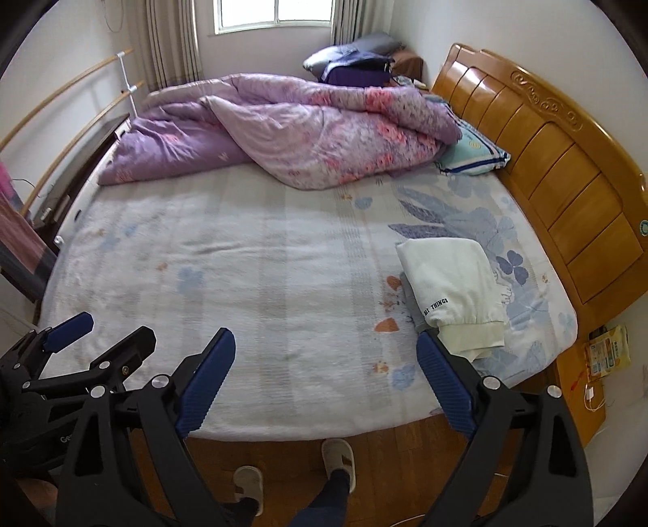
(1) Is there a bed in view?
Solution: yes
(2) Say which is more distant from the camera: the crumpled purple floral quilt at (292, 126) or pixel (316, 245). If it isn't there, say None.
Solution: crumpled purple floral quilt at (292, 126)
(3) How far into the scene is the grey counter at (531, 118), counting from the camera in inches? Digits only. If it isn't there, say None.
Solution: None
